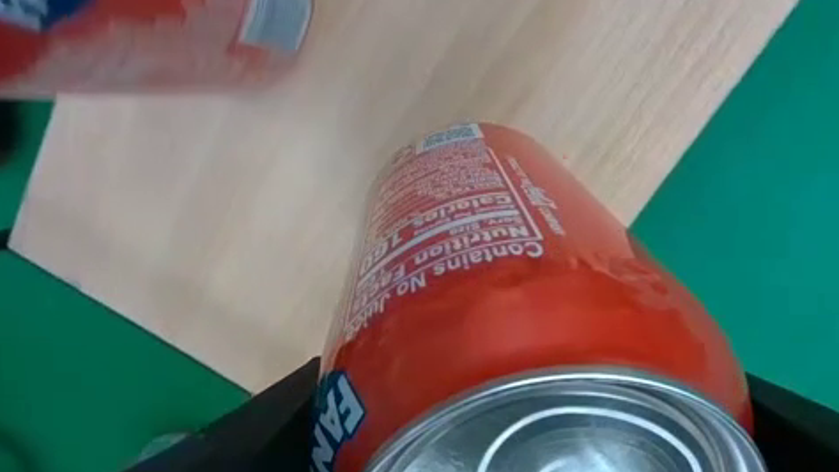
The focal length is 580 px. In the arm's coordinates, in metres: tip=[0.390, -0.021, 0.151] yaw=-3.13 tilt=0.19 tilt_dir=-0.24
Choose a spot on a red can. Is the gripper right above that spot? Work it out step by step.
Red can: pixel (521, 312)
Where the gripper would land: (528, 387)
Error right in the image ≈ 0.001 m
Error up in the image ≈ 0.029 m
Image right, in the arm's axes = (cos(yaw), sin(yaw)) = (cos(-3.13), sin(-3.13)) = (-1.000, -0.012)
Image up, in the arm's axes = (-sin(yaw), cos(yaw)) = (0.012, -1.000)
Move = error right · image right + error up · image up = 0.001 · (-1.000, -0.012) + 0.029 · (0.012, -1.000) = (-0.001, -0.029) m
New position = tip + move = (0.390, -0.021) + (-0.001, -0.029) = (0.389, -0.050) m
Distance to move = √((-0.001)² + (-0.029)²) = 0.029 m
Lined up (within 0.02 m)? 0.029 ≥ 0.02, so no
